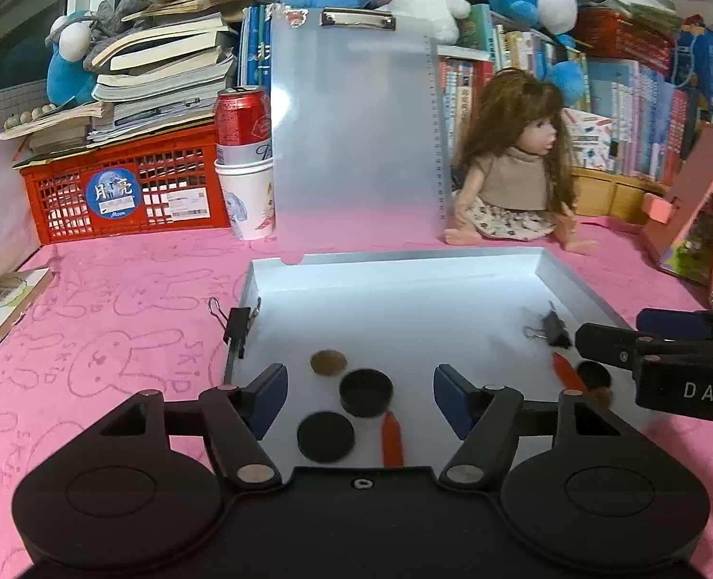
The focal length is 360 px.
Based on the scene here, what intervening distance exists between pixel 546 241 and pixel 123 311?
51.6 centimetres

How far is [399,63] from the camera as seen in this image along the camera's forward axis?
397 mm

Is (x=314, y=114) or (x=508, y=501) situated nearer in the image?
(x=508, y=501)

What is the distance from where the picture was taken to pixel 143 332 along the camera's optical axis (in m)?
0.271

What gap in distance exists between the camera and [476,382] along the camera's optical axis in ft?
0.767

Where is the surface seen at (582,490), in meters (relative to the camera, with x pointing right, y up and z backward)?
(0.041, -0.037, -0.048)

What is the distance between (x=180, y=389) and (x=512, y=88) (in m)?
0.457

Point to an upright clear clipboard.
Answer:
[355,140]

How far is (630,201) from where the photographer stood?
1.628 feet

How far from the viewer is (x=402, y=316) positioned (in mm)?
294

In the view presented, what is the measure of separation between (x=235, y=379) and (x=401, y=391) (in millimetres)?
109

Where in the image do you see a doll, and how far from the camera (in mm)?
[513, 189], 426 mm

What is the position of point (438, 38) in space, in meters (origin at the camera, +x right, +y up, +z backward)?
(0.114, 0.351, -0.401)

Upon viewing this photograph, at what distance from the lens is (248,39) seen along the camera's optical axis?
356 mm

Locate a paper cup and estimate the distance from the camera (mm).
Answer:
(247,198), 394 mm

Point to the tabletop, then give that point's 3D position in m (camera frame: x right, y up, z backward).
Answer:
[126,326], at (-0.211, -0.035, -0.277)

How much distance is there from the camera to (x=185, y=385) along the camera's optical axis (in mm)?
228

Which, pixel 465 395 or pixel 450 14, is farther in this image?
pixel 450 14

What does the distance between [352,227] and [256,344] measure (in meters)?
0.207

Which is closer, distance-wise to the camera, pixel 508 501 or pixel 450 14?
pixel 508 501

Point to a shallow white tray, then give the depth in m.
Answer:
(394, 262), 0.331 m

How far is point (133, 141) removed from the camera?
37.4 cm

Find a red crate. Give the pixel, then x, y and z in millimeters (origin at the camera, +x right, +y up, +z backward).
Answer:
(126, 193), at (-334, 137, -425)
